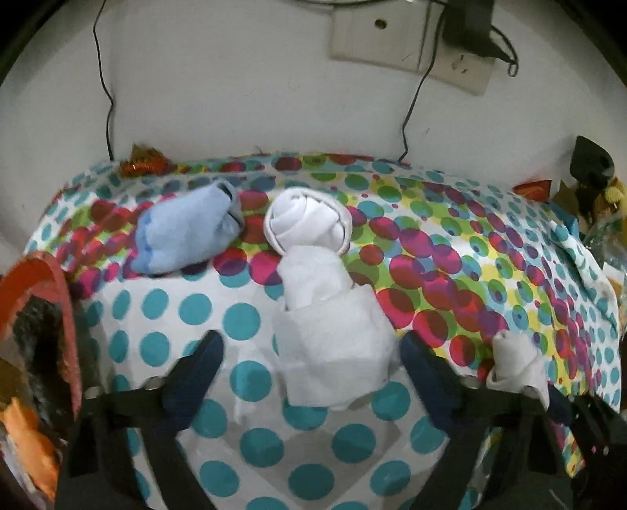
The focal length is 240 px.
Need to know if pixel (325, 173) is further from the camera than pixel (415, 287). Answer yes or no.
yes
Need to know if pixel (346, 196) is further from the camera than pixel (173, 209). Answer yes or no.
yes
Need to know if pixel (415, 395) is further from the camera than pixel (236, 117). Answer yes or no.
no
depth of pixel (374, 405)
I need it in inches. Tell me briefly.
Close to 4.7 inches.
If you measured straight from pixel (415, 395) to pixel (236, 117) with a ruler, what would you get? I need it in inches. Tell me briefly.
I'd say 11.5 inches.
